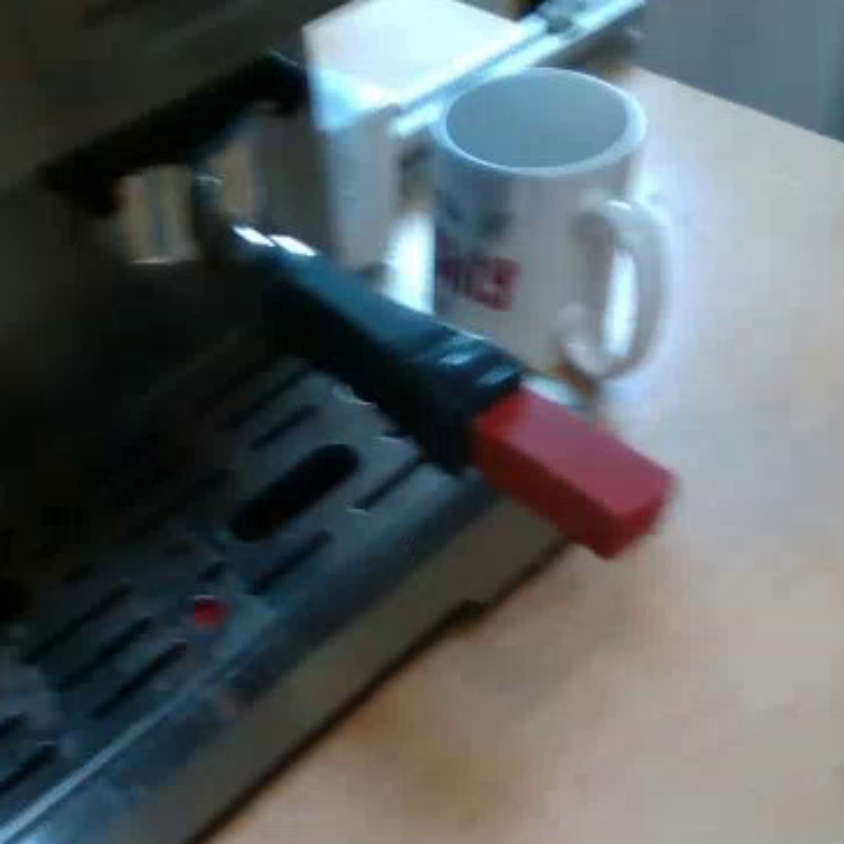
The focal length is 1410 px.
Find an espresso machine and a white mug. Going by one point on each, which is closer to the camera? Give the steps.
Espresso machine: at (5, 533), depth ≈ 45.2 cm
White mug: at (533, 147), depth ≈ 59.0 cm
Depths: 45.2 < 59.0
Answer: espresso machine
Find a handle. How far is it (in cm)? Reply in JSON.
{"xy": [638, 231], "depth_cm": 52.1}
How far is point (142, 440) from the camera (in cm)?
48.1
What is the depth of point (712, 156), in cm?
70.5
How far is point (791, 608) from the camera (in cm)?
49.5
